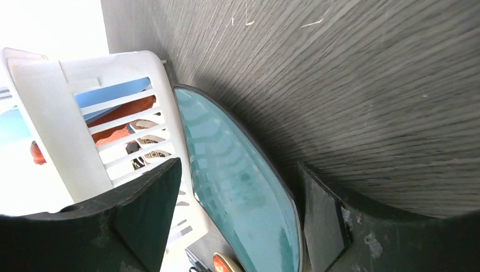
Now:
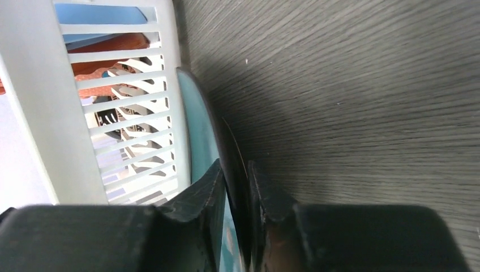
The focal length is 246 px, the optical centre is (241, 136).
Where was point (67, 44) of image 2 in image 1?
[86, 120]
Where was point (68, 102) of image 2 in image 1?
[91, 164]
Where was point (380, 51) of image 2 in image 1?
[289, 105]
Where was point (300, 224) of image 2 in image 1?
on the gripper
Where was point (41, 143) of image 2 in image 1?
[75, 198]
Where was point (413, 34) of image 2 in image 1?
[302, 94]
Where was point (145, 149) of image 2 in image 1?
hidden
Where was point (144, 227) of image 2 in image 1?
on the gripper
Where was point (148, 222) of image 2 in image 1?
on the gripper
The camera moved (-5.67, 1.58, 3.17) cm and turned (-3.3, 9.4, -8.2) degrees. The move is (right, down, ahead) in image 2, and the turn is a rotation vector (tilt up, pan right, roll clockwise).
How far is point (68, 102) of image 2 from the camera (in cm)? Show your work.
Same point in image 1: (91, 164)
Lens distortion: small
Corrected for the turn = (91, 164) rotated by (3.3, -9.4, 8.2) degrees = (28, 125)
Shift in x = 28 - 68 = -40 px
Pixels from centre = 28 - 241 = -213 px
Depth = (focal length · move right - pixels from centre · move ahead) / shift = (246 · (-5.67) - (-213) · 3.17) / (-40) = (-1394.82 - (-675.21)) / (-40) = -719.61 / (-40) = 18.0 cm
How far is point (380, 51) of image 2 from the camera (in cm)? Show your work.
Same point in image 1: (289, 105)
Lens distortion: small
Corrected for the turn = (289, 105) rotated by (3.3, -9.4, 8.2) degrees = (253, 96)
Shift in x = 253 - 380 = -127 px
Pixels from centre = 253 - 241 = 12 px
Depth = (focal length · move right - pixels from centre · move ahead) / shift = (246 · (-5.67) - 12 · 3.17) / (-127) = (-1394.82 - 38.04) / (-127) = -1432.86 / (-127) = 11.3 cm
